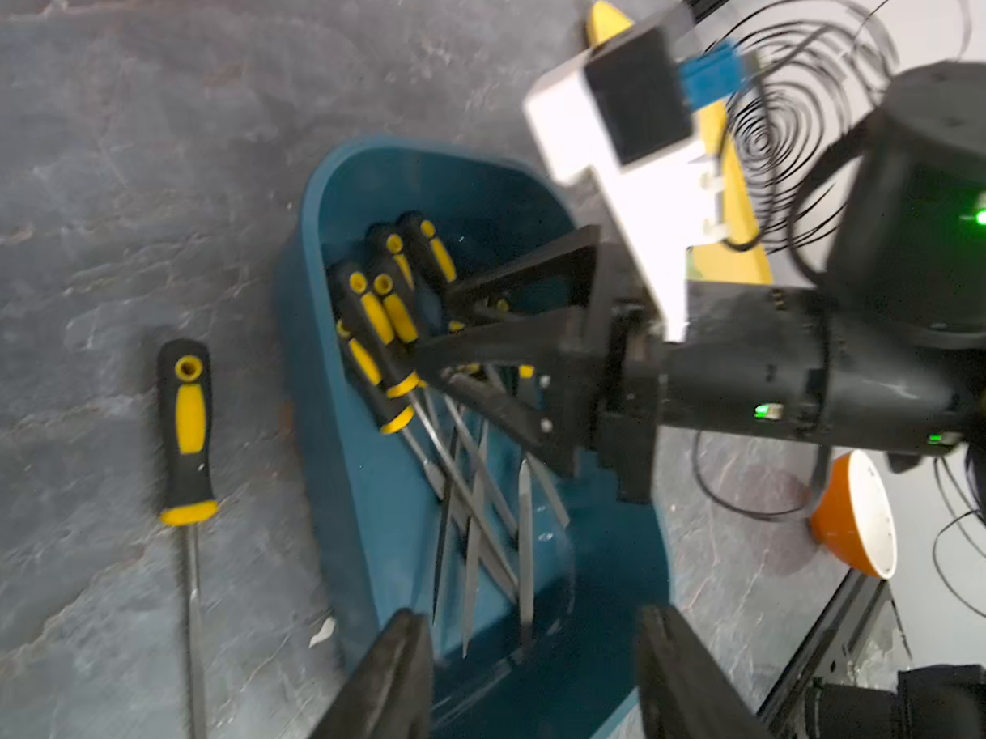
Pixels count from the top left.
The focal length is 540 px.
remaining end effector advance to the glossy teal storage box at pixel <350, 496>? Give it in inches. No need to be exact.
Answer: Approx. 3 in.
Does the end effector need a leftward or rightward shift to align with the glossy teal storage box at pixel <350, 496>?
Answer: Left.
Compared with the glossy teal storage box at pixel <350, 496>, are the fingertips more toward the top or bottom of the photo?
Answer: Bottom.
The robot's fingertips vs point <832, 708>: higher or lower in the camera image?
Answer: Higher.
